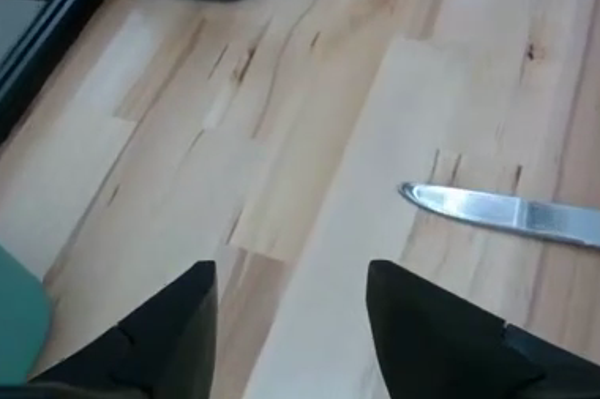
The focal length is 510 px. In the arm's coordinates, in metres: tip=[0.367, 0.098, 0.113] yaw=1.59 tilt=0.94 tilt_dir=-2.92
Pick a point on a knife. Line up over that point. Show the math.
Knife: at (558, 223)
Where the gripper would land: (351, 396)
Error right in the picture ≈ 0.093 m
Error up in the picture ≈ 0.063 m
Picture right, in the arm's axes = (cos(yaw), sin(yaw)) = (cos(1.59), sin(1.59)) = (-0.019, 1.000)
Picture up, in the arm's axes = (-sin(yaw), cos(yaw)) = (-1.000, -0.019)
Move = error right × picture right + error up × picture up = 0.093 × (-0.019, 1.000) + 0.063 × (-1.000, -0.019) = (-0.065, 0.092) m
Goal = tip + move = (0.367, 0.098) + (-0.065, 0.092) = (0.302, 0.190) m
Length of the move = √((-0.065)² + 0.092²) = 0.113 m
Lined up to begin with (within 0.02 m)? 0.113 ≥ 0.02, so no
